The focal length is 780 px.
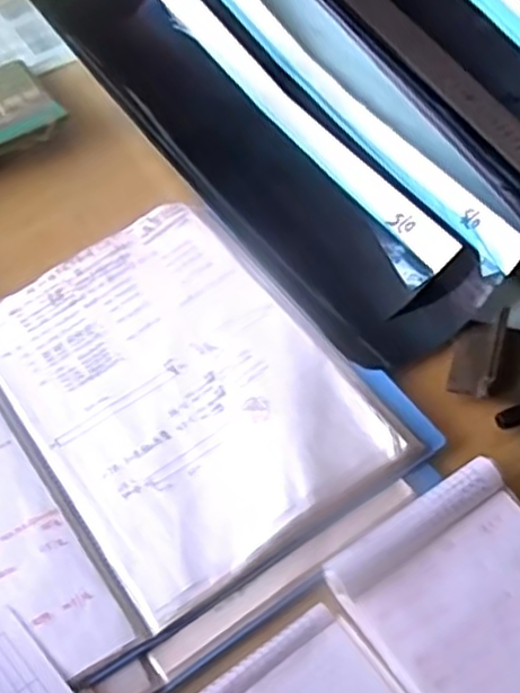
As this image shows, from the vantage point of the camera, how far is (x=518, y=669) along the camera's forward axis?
17.87 inches

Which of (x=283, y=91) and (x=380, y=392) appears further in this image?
(x=283, y=91)

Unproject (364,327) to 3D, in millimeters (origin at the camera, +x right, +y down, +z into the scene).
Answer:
(87, -15, 649)

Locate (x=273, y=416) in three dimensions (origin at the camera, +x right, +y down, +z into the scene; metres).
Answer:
(0.010, 0.050, 0.553)

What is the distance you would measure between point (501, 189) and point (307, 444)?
286 millimetres

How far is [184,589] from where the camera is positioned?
494 millimetres

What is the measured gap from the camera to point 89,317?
62.9 centimetres

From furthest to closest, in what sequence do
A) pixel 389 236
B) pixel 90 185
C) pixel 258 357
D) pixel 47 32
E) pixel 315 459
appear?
pixel 47 32, pixel 90 185, pixel 389 236, pixel 258 357, pixel 315 459

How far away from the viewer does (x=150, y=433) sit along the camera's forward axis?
566 millimetres

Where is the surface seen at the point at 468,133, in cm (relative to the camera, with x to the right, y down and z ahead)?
(18.7, -18.9, 71.4)

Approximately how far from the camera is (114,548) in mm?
517

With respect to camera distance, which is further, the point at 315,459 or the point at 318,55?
the point at 318,55

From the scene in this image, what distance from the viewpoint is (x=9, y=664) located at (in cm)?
46.2

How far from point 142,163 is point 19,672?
48.8 cm

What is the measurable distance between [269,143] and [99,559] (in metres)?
0.424

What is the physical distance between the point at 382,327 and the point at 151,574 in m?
0.278

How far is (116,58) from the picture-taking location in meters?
0.802

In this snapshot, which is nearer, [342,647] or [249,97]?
[342,647]

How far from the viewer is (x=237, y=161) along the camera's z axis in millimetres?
749

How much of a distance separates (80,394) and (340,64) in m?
0.425

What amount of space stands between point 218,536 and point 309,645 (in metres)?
0.092

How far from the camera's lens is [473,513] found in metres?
0.511

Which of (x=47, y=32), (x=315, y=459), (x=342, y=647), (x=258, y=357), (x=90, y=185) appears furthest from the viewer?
(x=47, y=32)
